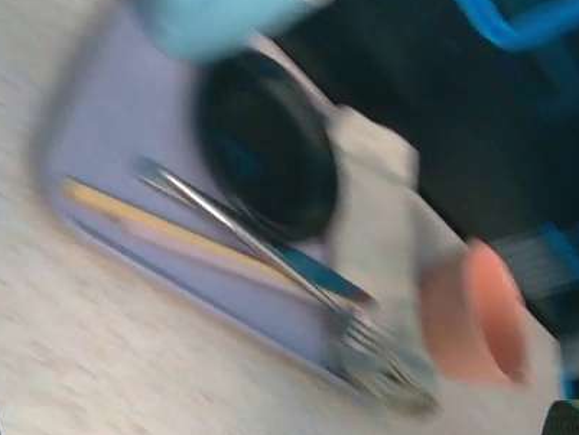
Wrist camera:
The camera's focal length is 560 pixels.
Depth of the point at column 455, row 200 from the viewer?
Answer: approximately 62.9 cm
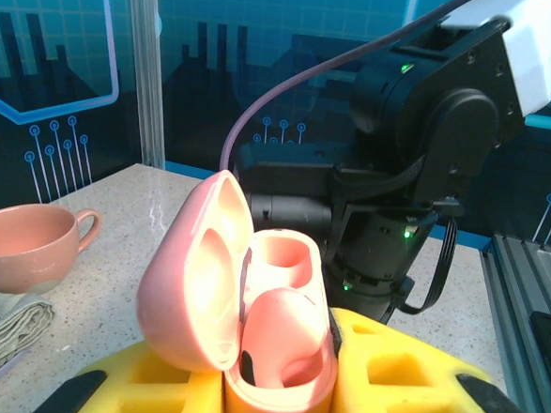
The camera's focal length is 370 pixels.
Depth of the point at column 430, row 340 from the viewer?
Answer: approximately 42.3 cm
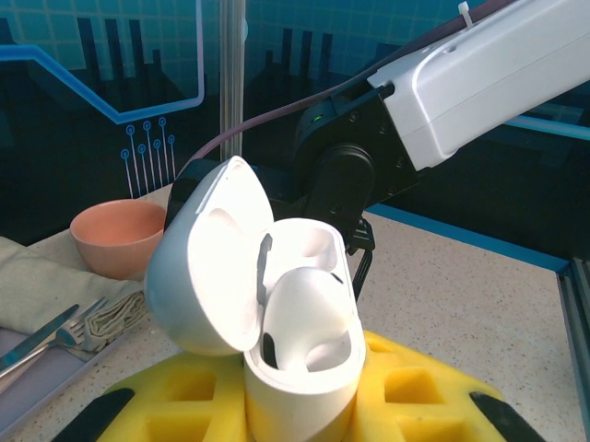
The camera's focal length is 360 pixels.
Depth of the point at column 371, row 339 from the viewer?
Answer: approximately 7.8 cm
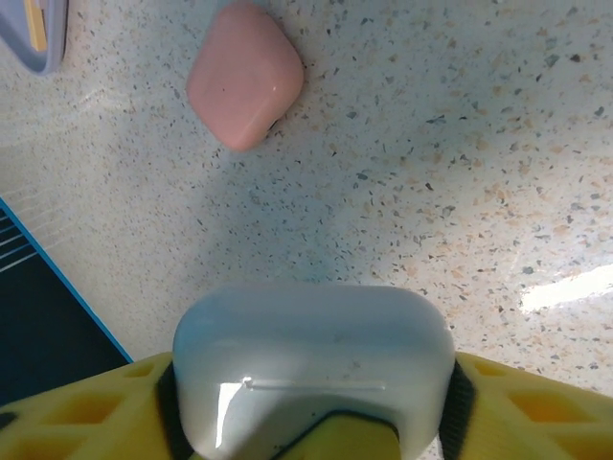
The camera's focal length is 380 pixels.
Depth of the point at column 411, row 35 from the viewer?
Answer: approximately 12.5 cm
